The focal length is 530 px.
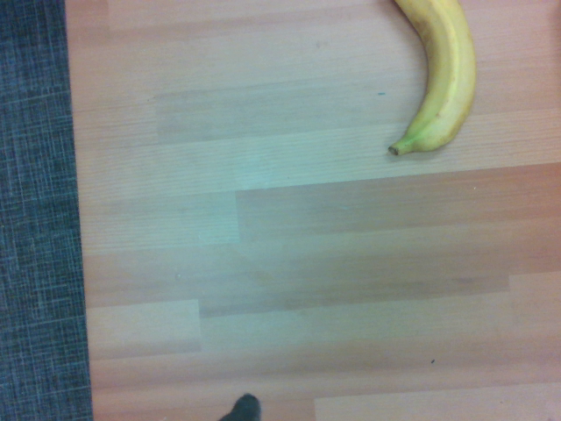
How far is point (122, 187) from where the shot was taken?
0.455 m

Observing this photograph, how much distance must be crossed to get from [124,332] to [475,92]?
13.98 inches

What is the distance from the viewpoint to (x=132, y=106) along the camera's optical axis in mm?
458

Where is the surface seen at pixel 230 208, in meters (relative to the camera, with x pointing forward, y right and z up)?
(0.451, -0.043, -0.002)

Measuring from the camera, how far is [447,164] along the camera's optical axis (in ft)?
1.462

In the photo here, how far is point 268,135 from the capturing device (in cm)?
45.3

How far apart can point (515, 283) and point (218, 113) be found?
0.284m

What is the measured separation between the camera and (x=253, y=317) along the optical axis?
44.6 centimetres

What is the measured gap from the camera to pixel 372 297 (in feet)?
1.453

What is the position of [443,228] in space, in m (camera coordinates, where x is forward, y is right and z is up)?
(0.443, 0.135, -0.019)

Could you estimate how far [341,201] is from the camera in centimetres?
44.8

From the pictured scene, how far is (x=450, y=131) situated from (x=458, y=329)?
0.531ft

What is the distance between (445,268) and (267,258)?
0.148m

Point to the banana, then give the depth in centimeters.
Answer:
(443, 79), 41.9 centimeters

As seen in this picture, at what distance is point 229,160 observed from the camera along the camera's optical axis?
0.453 m
